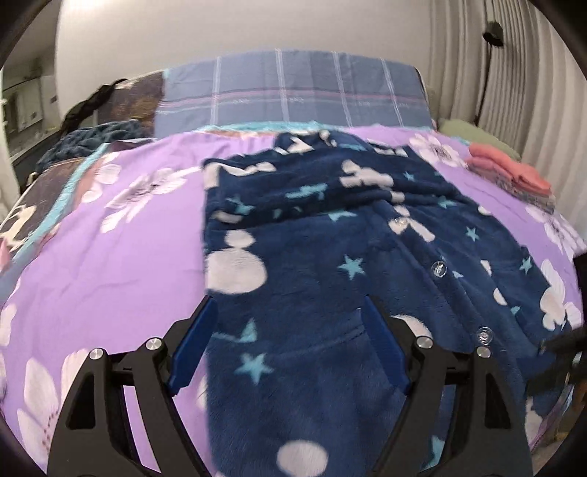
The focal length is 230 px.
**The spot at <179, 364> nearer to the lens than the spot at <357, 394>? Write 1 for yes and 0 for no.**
1

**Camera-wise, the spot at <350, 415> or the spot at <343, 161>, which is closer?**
spot at <350, 415>

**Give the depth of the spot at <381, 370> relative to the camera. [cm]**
12.6

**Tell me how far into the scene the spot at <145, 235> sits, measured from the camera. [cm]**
27.0

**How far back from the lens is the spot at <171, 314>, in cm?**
17.8

